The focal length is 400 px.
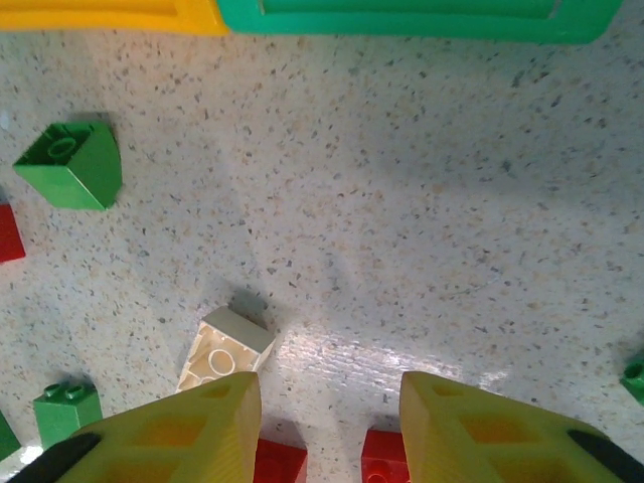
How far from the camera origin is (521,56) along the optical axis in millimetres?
145

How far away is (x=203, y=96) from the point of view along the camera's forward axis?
0.589ft

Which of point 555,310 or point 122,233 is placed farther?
point 122,233

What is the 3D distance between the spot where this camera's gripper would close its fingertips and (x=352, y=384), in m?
0.100

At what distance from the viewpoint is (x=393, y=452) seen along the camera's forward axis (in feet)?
0.571

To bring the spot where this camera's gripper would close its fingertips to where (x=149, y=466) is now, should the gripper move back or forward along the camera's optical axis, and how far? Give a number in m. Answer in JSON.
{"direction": "back", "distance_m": 0.035}

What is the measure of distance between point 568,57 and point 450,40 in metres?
0.042

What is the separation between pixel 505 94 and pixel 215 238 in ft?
0.459

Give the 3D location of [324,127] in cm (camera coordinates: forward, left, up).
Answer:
(16.8, 0.0, 5.0)

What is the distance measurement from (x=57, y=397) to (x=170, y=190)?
0.142 meters

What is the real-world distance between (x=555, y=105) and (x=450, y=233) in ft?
0.200

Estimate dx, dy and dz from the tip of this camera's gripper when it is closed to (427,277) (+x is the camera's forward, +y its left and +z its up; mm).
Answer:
(76, -43, 21)

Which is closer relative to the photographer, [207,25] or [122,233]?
[207,25]

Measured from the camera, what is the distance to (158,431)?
0.071 meters

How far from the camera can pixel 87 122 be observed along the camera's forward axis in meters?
0.187

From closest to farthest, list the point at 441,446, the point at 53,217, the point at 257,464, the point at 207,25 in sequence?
the point at 441,446, the point at 207,25, the point at 257,464, the point at 53,217

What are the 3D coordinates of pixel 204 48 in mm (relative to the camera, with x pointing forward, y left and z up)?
(175, 53, 88)

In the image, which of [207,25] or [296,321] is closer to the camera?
[207,25]

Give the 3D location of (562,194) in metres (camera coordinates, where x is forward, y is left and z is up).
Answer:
(0.150, -0.092, 0.019)

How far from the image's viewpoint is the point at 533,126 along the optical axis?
0.485 ft

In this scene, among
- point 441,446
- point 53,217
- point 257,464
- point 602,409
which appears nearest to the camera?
point 441,446

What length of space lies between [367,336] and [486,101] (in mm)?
110

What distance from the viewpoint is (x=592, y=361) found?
15.8cm

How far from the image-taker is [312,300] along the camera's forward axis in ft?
0.605

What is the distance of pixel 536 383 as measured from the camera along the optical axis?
0.543 feet

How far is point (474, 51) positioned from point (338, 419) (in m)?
0.172

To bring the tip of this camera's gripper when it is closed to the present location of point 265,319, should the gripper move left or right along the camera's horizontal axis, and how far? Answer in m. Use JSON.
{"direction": "left", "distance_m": 0.030}
